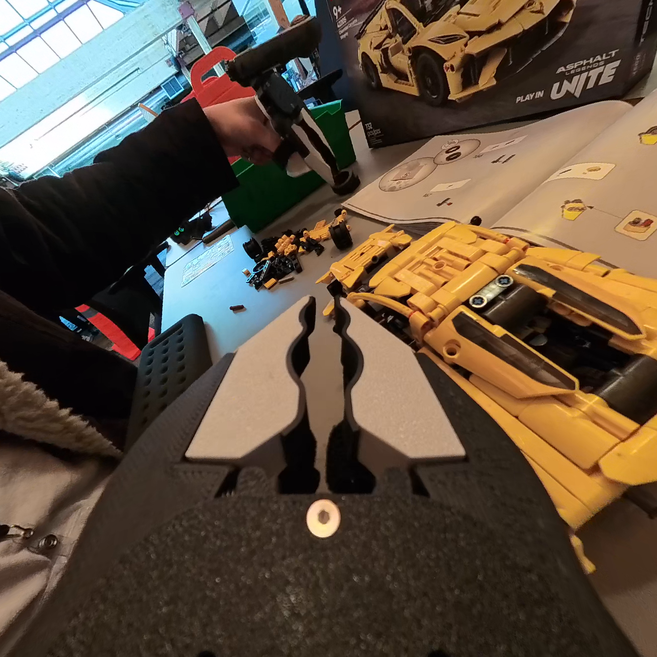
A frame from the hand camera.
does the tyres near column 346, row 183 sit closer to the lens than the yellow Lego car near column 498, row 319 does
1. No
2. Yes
1
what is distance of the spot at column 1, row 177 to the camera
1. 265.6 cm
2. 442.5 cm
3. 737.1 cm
2
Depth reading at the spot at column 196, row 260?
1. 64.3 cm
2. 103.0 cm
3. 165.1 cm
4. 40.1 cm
1
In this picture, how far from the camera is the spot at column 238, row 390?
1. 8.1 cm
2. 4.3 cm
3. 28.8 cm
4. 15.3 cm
1
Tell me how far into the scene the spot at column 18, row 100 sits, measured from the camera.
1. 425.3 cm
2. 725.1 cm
1
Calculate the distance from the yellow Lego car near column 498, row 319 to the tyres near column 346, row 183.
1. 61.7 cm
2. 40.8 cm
2
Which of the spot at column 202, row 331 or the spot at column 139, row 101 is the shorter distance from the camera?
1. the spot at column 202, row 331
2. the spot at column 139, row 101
1
